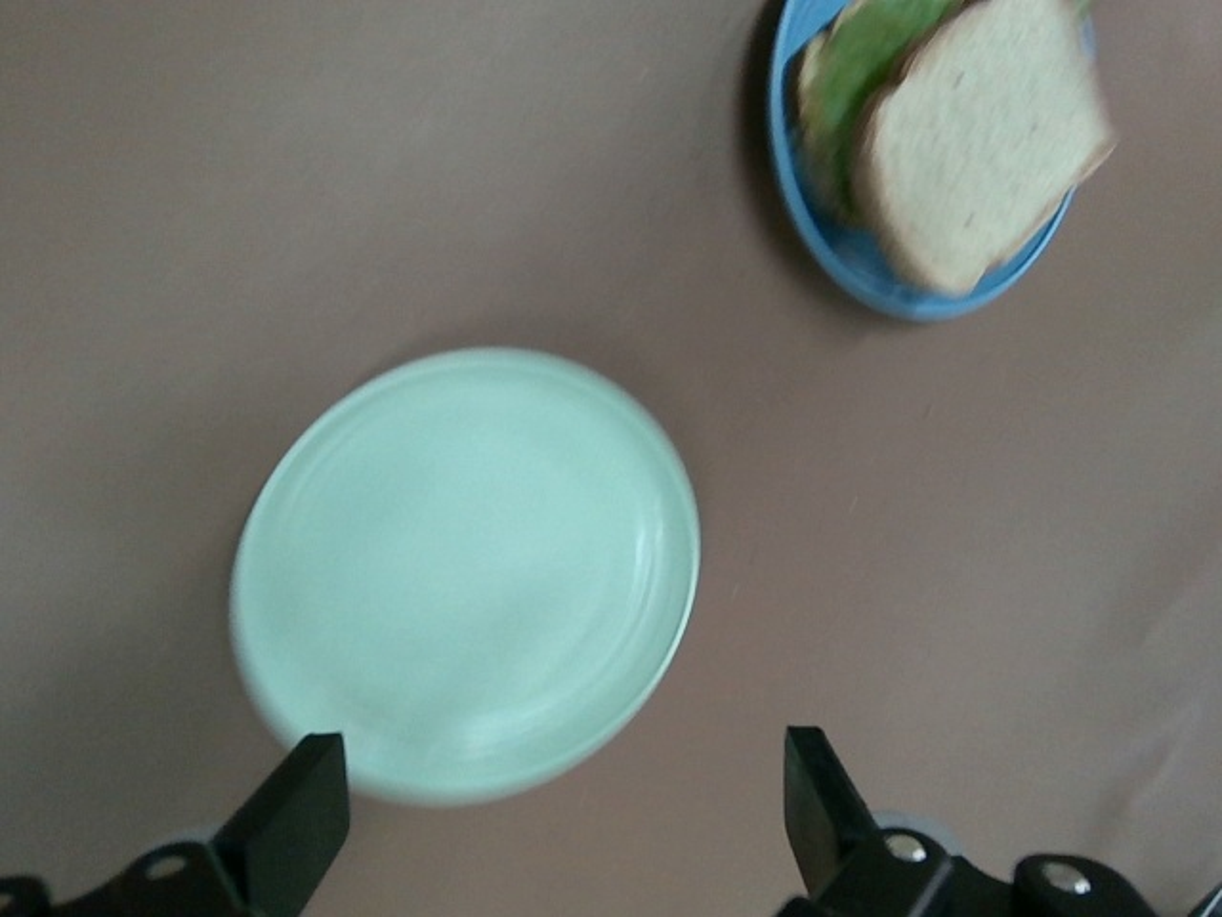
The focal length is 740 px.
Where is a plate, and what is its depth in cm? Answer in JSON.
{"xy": [464, 572], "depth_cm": 33.4}
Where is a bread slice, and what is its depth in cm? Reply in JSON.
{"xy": [990, 125], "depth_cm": 33.5}
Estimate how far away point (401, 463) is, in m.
0.312
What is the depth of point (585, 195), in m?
0.326
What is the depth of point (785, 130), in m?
0.350
